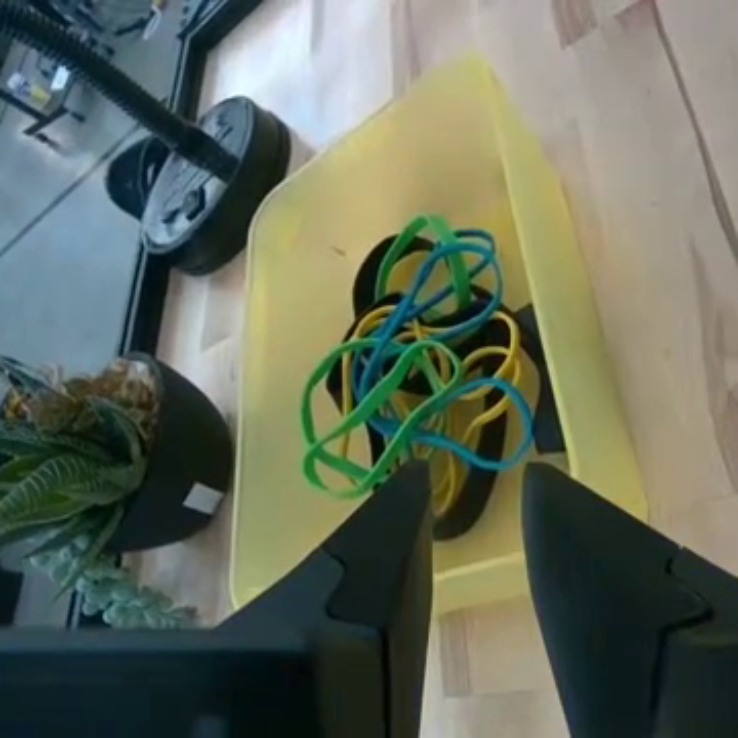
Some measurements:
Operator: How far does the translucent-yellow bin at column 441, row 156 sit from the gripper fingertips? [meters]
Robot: About 0.205 meters.
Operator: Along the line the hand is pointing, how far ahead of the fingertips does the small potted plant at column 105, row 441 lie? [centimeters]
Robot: About 16.0 centimeters.
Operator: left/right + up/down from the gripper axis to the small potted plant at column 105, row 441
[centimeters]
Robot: Left: 14.5 centimeters / down: 6.8 centimeters.
